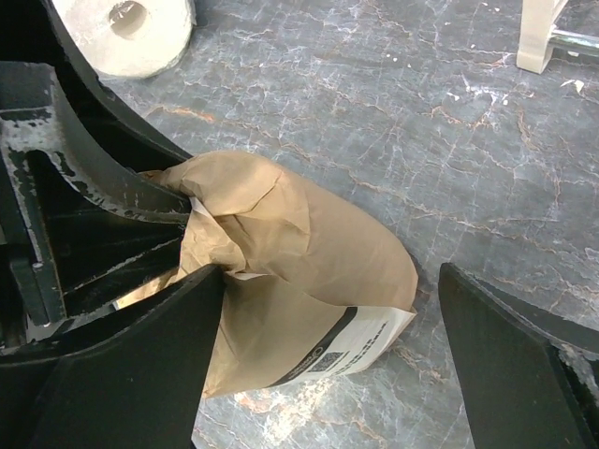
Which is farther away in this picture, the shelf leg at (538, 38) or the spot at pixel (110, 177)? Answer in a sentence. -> Depth comparison of the shelf leg at (538, 38) and the spot at pixel (110, 177): the farther is the shelf leg at (538, 38).
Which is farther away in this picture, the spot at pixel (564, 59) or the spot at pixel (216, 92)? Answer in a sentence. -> Depth comparison of the spot at pixel (564, 59) and the spot at pixel (216, 92): the farther is the spot at pixel (216, 92).
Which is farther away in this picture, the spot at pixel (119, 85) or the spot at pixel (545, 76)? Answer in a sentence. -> Depth comparison of the spot at pixel (119, 85) and the spot at pixel (545, 76): the farther is the spot at pixel (119, 85).
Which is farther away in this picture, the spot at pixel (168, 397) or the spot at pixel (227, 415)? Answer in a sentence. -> Depth comparison of the spot at pixel (168, 397) and the spot at pixel (227, 415): the farther is the spot at pixel (227, 415).
